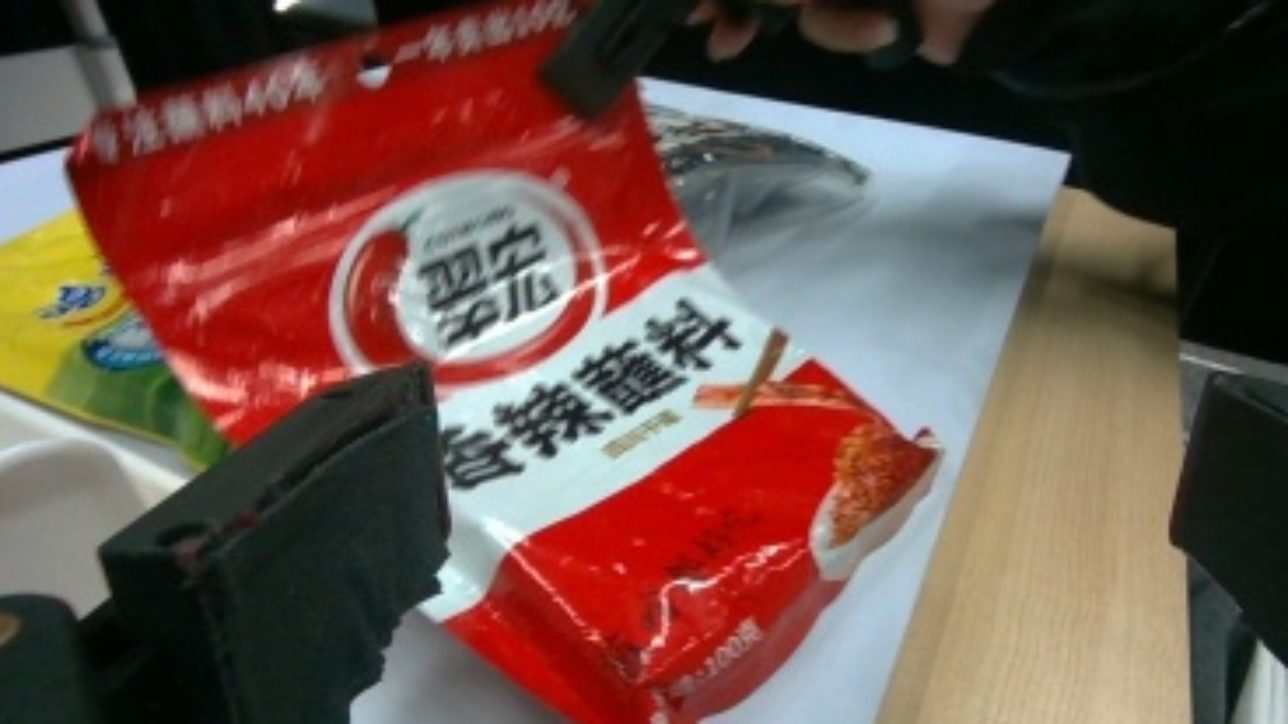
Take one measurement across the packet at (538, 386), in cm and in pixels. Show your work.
Real size ≈ 20.5 cm
Opposite edges: (274, 63), (772, 673)
Size in pixels = sqrt((772 - 274)^2 + (673 - 63)^2) = 787 px
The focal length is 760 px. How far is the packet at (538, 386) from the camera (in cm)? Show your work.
Distance from the camera = focal length * real size / size in pixels = 760 * 20.5 / 787 = 19.8 cm
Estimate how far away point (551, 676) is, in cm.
15.4
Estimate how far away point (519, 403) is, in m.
0.218
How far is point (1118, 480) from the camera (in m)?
0.273
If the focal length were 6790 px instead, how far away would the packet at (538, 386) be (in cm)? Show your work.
Distance from the camera = focal length * real size / size in pixels = 6790 * 20.5 / 787 = 176.9 cm
